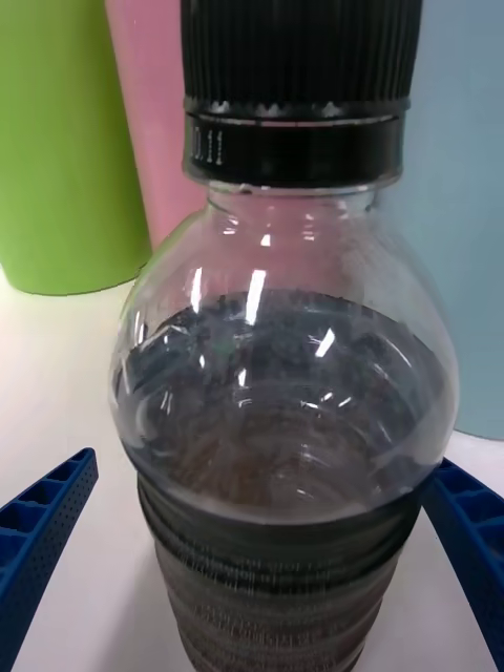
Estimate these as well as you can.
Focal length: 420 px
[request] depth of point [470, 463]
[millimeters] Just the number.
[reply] 209
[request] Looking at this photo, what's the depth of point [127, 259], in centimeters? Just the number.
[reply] 36
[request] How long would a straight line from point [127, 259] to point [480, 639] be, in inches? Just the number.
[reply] 13
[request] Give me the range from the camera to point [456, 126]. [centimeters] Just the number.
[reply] 16
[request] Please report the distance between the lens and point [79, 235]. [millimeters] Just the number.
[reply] 328
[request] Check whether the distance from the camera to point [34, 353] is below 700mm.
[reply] Yes.
